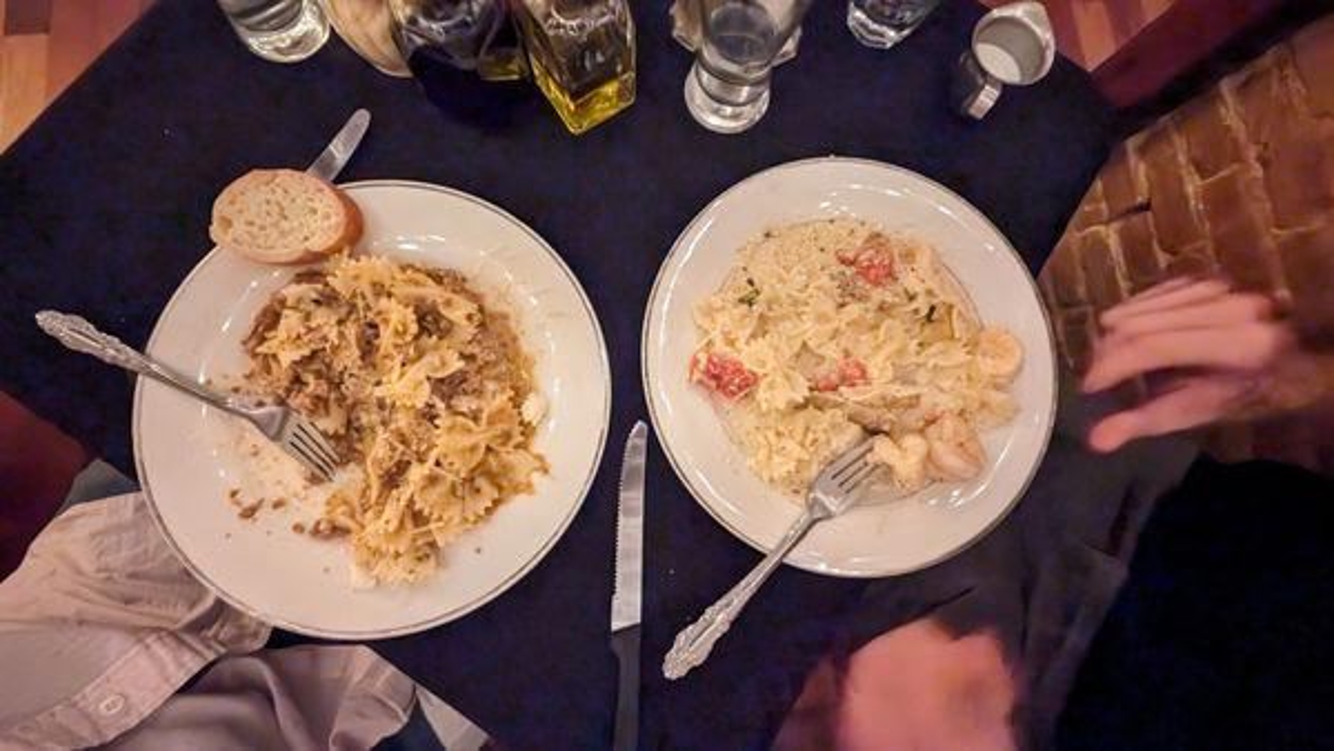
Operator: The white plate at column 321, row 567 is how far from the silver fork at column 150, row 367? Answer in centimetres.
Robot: 15.0 centimetres
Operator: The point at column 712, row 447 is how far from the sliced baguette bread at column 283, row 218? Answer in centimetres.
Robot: 28.4 centimetres
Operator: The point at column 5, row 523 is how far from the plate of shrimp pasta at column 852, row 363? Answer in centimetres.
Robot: 57.4 centimetres
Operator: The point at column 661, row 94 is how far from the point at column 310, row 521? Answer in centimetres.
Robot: 33.9 centimetres
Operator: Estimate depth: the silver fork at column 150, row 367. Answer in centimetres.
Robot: 72.0 centimetres
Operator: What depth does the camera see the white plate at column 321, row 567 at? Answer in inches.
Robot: 28.7 inches
